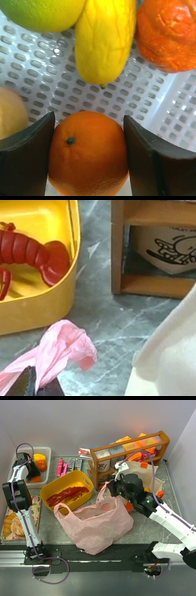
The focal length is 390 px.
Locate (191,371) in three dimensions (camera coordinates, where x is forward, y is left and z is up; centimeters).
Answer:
(26.9, -6.3, -5.0)

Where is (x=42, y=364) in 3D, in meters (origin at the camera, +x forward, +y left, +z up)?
(0.135, 0.020, -0.024)

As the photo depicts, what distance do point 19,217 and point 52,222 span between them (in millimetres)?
47

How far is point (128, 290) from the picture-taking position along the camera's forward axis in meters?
0.461

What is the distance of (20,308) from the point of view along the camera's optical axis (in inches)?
15.02

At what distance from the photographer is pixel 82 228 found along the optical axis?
52.2 cm

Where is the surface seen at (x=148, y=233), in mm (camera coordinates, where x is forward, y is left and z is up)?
(418, -50, 66)

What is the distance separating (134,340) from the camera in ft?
1.493

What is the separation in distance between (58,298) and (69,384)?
0.355 feet

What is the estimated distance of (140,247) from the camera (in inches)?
17.84

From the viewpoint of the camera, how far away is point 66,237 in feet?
1.616

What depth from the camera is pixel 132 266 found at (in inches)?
18.85

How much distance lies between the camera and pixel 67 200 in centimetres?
45.1

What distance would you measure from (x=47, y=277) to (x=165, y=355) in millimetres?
189

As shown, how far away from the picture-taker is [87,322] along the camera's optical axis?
46.6 centimetres

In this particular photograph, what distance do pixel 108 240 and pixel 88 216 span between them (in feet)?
0.154
